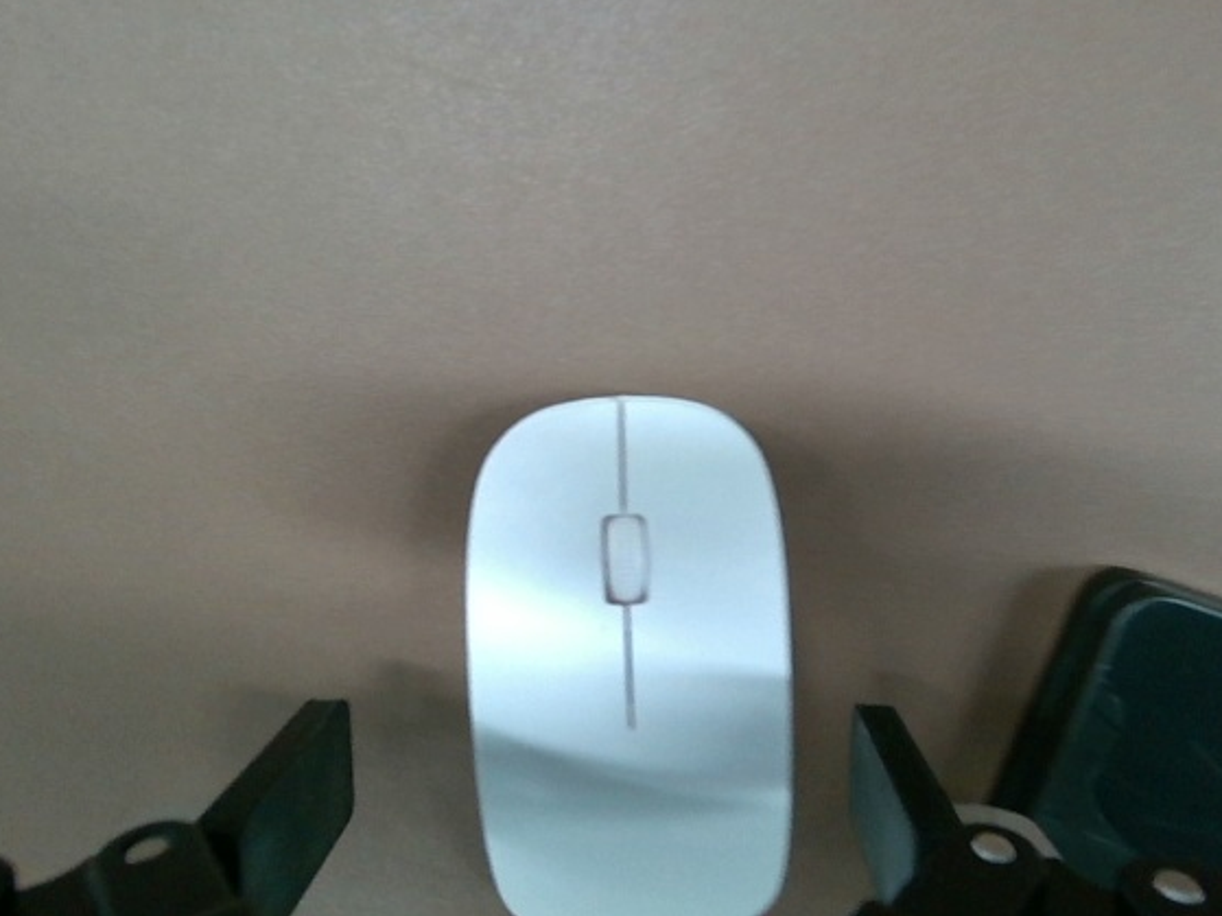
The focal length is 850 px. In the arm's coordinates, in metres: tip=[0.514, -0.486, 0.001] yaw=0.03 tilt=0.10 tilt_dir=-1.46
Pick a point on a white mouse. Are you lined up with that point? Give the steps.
White mouse: pixel (630, 656)
Where the gripper would land: (602, 723)
Error right in the image ≈ 0.007 m
Error up in the image ≈ 0.017 m
Image right, in the arm's axes = (cos(yaw), sin(yaw)) = (cos(0.03), sin(0.03)) = (1.000, 0.030)
Image up, in the arm's axes = (-sin(yaw), cos(yaw)) = (-0.030, 1.000)
Move = error right · image right + error up · image up = 0.007 · (1.000, 0.030) + 0.017 · (-0.030, 1.000) = (0.006, 0.017) m
Goal = tip + move = (0.514, -0.486) + (0.006, 0.017) = (0.520, -0.469) m
Distance to move = √(0.006² + 0.017²) = 0.018 m
Lined up (within 0.02 m)? 0.018 < 0.02, so yes
